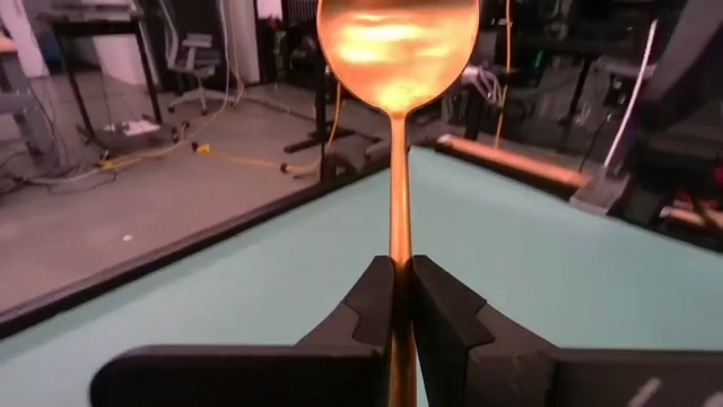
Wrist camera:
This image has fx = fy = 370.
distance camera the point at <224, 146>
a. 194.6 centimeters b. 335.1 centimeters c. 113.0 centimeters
b
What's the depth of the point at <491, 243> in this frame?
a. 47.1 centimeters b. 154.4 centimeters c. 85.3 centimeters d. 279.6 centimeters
a
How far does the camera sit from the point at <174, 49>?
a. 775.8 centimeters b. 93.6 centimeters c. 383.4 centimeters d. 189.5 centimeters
c
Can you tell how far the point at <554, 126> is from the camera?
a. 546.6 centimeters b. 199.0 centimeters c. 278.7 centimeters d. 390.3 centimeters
d
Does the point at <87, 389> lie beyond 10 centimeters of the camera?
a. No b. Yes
b
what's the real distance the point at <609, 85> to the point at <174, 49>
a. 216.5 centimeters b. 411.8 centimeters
b
